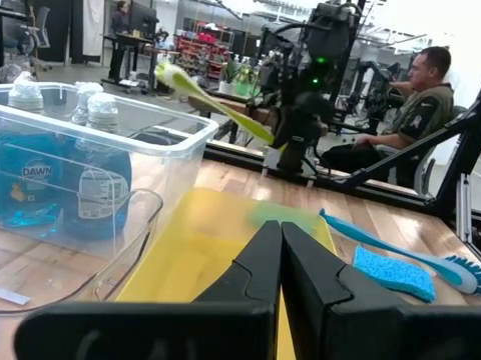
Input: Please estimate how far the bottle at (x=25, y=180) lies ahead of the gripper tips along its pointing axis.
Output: 23.3 centimeters
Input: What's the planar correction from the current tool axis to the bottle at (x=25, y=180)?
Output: Left: 26.2 centimeters and down: 6.2 centimeters
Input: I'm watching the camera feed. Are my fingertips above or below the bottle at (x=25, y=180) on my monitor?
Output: Below
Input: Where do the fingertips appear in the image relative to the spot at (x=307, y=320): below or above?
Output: Above
